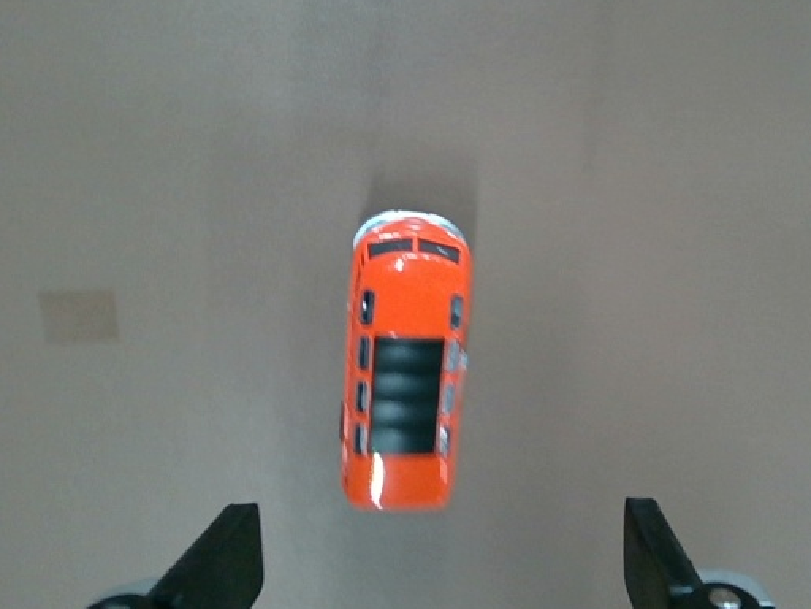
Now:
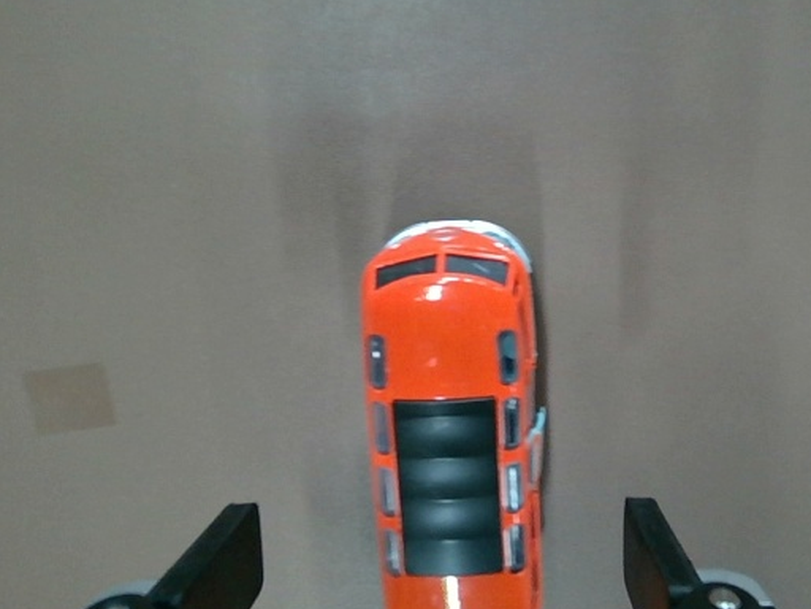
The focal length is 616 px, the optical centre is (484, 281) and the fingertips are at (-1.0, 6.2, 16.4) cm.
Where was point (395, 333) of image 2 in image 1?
[381, 290]
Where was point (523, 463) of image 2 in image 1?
[455, 383]
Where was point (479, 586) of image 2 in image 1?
[415, 462]
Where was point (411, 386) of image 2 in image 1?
[389, 326]
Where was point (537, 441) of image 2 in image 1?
[462, 370]
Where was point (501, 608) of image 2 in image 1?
[429, 479]
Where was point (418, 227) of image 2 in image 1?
[390, 214]
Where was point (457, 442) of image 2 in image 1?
[414, 365]
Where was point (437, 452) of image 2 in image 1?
[400, 371]
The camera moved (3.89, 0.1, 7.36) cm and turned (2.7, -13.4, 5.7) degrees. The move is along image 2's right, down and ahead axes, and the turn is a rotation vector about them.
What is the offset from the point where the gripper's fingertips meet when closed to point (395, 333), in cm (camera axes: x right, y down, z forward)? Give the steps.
Same point in image 1: (381, 290)
Lens distortion: small
Corrected for the turn = (381, 290) rotated by (-2.7, 13.4, -5.7) degrees = (529, 322)
Shift in x = 529 − 395 = 134 px
Pixels from centre = 529 − 484 = 45 px
Depth = (focal length × move right − pixels from centre × move ahead) ÷ shift = (616 × 3.89 − 45 × 7.36) ÷ 134 = (2396.24 − 331.2) ÷ 134 = 2065.04 ÷ 134 = 15.4 cm
Right of the camera = (x − centre x) × depth ÷ focal length = (395 − 484) × 15.4 ÷ 616 = -2.2 cm
Down from the camera = (y − centre y) × depth ÷ focal length = (333 − 281) × 15.4 ÷ 616 = 1.3 cm
Offset = (right, down, depth) − fingertips = (-2.2, 1.3, 15.4) − (-1.0, 6.2, 16.4) = (-1.2, -4.9, -1.0) cm
Between the fingers? no
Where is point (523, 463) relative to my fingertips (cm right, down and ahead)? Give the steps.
Same point in image 1: (455, 383)
Lens distortion: small
Corrected for the turn = (455, 383) rotated by (-2.7, 13.4, -5.7) degrees = (613, 410)
Shift in x = 613 − 523 = 90 px
Pixels from centre = 613 − 484 = 129 px
Depth = (focal length × move right − pixels from centre × move ahead) ÷ shift = (616 × 3.89 − 129 × 7.36) ÷ 90 = (2396.24 − 949.44) ÷ 90 = 1446.8 ÷ 90 = 16.1 cm
Right of the camera = (x − centre x) × depth ÷ focal length = (523 − 484) × 16.1 ÷ 616 = 1.0 cm
Down from the camera = (y − centre y) × depth ÷ focal length = (463 − 281) × 16.1 ÷ 616 = 4.8 cm
Offset = (right, down, depth) − fingertips = (1.0, 4.8, 16.1) − (-1.0, 6.2, 16.4) = (2.0, -1.4, -0.3) cm
Between the fingers? maybe
